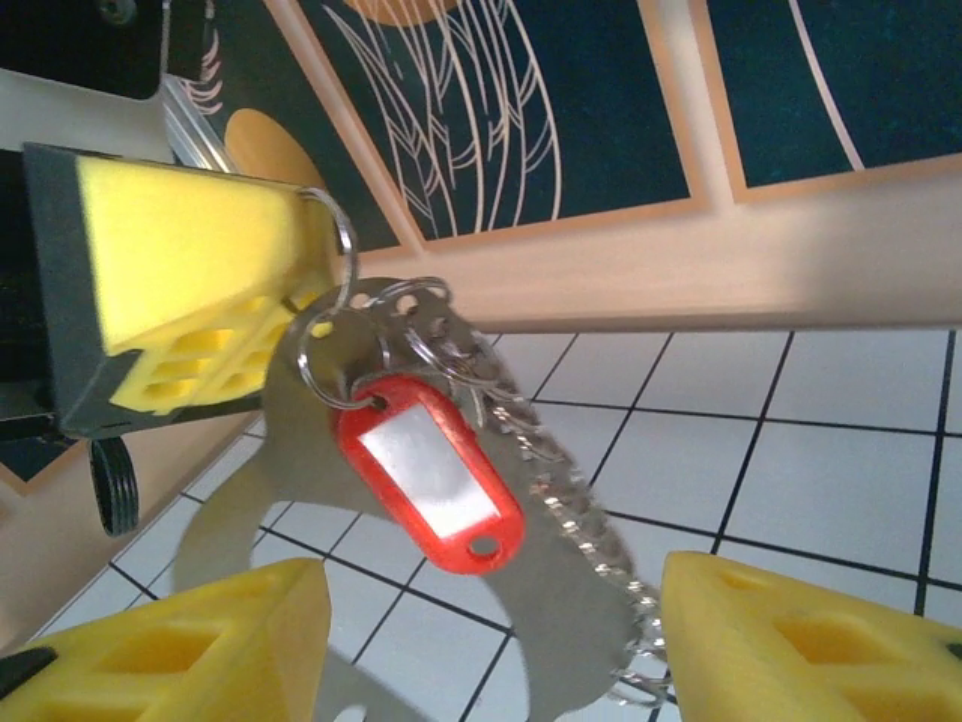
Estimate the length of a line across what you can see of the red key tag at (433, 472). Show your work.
Physical size: about 4.4 cm
Opposite edges: (365, 387), (504, 561)
Size in pixels = sqrt((504 - 365)^2 + (561 - 387)^2) = 223 px
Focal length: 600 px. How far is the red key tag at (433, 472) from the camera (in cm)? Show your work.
Distance from the camera = focal length * physical size / size in pixels = 600 * 4.4 / 223 = 11.8 cm
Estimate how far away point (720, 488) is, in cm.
38.5
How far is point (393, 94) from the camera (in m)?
0.559
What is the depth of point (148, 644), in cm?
7.0
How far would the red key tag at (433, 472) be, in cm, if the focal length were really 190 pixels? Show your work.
Distance from the camera = focal length * physical size / size in pixels = 190 * 4.4 / 223 = 3.7 cm
